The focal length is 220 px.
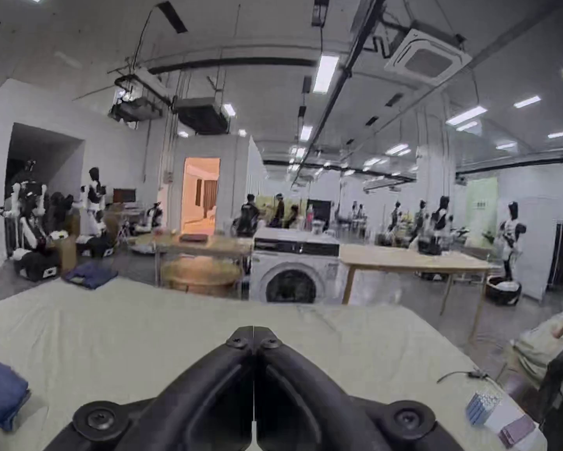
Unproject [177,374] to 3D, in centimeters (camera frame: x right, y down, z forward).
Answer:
(-27.4, 41.5, 47.4)

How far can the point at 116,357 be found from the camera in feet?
1.488

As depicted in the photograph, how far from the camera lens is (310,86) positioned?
6464 mm

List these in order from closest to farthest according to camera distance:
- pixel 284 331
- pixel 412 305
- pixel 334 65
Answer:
pixel 284 331, pixel 412 305, pixel 334 65

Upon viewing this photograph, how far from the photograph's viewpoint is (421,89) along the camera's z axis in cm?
515.8

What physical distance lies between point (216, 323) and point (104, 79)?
6629 mm

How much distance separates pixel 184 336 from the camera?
66.7 cm

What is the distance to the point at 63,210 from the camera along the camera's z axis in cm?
285.0

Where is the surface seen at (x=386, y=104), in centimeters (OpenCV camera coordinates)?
(391.5, -434.8, 678.0)

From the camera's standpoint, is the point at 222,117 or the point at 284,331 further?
the point at 222,117

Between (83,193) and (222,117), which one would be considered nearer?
(83,193)

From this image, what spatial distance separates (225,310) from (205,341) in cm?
26.7

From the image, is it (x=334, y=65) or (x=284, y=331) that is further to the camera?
(x=334, y=65)

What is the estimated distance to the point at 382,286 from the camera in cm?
333.0

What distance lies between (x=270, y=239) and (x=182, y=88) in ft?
20.277

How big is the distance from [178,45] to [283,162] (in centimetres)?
529.1

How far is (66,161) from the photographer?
3283 millimetres

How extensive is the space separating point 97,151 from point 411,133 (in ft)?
30.320

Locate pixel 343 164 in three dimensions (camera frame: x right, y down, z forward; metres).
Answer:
(2.405, -2.312, 8.083)

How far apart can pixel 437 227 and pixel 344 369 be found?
406.7 centimetres

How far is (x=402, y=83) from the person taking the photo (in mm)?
5277

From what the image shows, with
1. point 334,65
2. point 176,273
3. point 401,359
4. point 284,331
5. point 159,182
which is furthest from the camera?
point 159,182

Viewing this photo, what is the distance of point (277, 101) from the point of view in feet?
24.786
